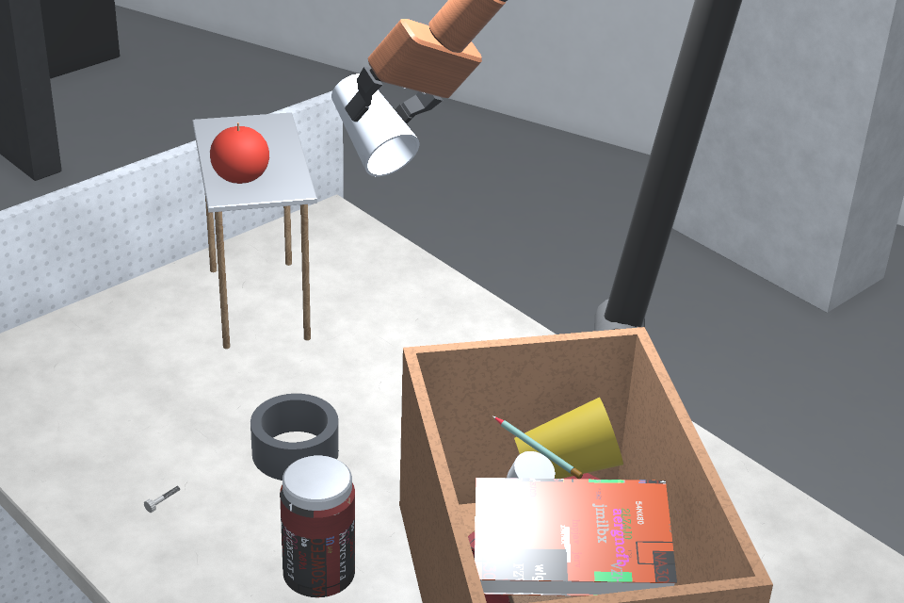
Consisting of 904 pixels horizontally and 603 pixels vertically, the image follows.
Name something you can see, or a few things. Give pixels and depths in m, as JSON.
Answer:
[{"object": "cup", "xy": [376, 131], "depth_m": 1.598}]

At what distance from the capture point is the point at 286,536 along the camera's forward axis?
1.512m

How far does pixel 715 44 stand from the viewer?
1.521 m

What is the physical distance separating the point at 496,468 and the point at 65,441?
19.95 inches

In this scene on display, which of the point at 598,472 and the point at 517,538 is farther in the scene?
the point at 598,472

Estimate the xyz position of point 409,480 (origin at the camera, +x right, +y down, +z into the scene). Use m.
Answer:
(-0.045, 0.188, 1.574)

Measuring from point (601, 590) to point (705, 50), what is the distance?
0.555 meters

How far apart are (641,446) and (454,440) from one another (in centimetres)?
20.1

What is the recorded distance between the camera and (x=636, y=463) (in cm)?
161.7

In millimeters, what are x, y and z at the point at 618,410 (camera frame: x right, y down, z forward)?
(182, 119, 1633)

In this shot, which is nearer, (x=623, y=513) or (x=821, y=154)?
(x=623, y=513)

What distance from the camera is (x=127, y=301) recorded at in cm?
197.0

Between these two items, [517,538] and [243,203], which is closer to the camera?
[517,538]

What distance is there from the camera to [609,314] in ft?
5.694

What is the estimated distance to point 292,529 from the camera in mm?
1497

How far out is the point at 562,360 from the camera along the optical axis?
1578mm

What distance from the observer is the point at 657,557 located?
4.580 ft

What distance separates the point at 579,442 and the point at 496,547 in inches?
6.93
